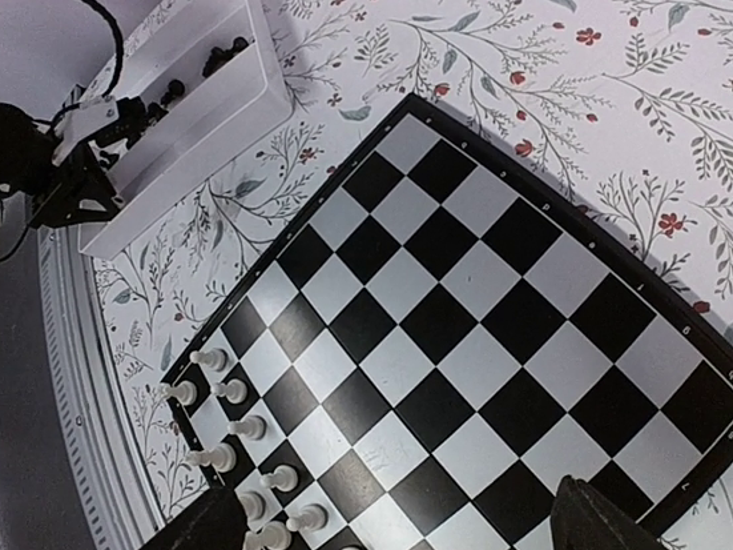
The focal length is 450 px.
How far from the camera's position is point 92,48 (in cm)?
63.4

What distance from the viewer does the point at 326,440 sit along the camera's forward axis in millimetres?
244

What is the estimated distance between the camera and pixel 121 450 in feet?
1.15

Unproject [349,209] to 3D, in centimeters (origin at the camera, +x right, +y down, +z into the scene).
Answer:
(-1.1, -4.0, 27.9)

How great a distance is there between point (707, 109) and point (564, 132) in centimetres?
9.3

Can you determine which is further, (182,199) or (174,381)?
(182,199)

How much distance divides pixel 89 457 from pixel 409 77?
45.0 cm

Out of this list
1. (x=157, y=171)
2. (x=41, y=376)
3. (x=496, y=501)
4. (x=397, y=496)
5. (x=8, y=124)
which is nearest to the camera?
(x=496, y=501)

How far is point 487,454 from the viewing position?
20.2 centimetres

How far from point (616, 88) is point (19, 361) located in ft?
2.40

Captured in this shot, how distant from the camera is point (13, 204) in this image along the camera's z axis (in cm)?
67.3

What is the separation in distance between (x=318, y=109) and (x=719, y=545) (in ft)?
1.27

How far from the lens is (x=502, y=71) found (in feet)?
0.90

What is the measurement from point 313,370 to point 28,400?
0.47 meters

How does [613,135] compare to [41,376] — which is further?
[41,376]

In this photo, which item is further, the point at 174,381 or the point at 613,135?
the point at 174,381

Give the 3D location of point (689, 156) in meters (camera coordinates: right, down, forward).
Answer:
(0.181, -0.068, 0.204)

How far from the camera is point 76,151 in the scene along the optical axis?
1.142ft

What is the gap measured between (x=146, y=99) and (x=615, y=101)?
0.46 metres

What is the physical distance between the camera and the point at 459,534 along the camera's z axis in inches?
7.74

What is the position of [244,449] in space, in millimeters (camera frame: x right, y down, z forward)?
(-79, 110, 268)

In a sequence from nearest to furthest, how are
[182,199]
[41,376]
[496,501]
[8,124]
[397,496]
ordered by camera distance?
1. [496,501]
2. [397,496]
3. [8,124]
4. [182,199]
5. [41,376]

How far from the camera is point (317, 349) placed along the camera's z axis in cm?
26.2
